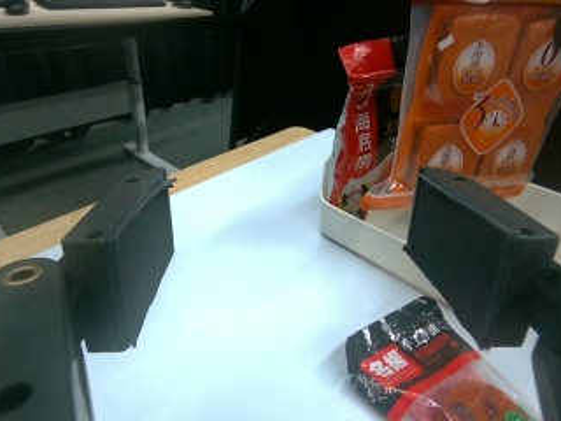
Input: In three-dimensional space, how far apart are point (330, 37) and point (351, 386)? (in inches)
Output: 52.7 inches
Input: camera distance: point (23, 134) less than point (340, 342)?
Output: no
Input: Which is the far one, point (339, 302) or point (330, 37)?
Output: Point (330, 37) is farther.
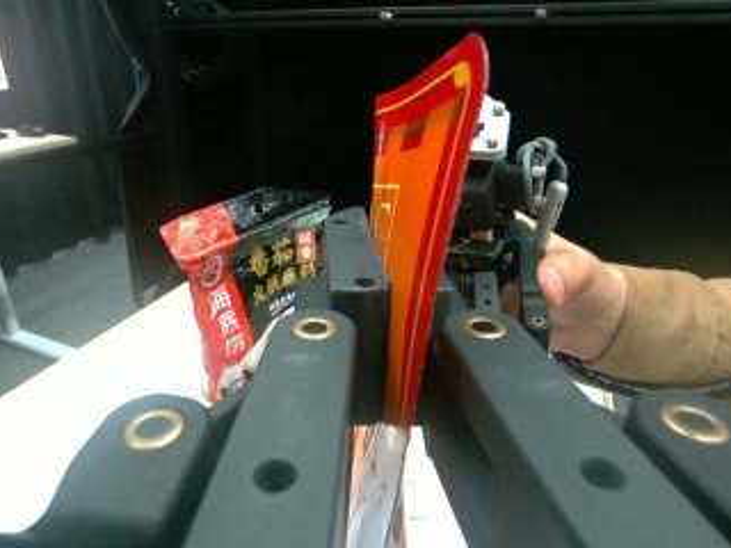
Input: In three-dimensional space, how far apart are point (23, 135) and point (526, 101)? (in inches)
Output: 53.3 inches
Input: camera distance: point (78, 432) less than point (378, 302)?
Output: no
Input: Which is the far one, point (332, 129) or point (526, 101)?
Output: Point (332, 129) is farther.
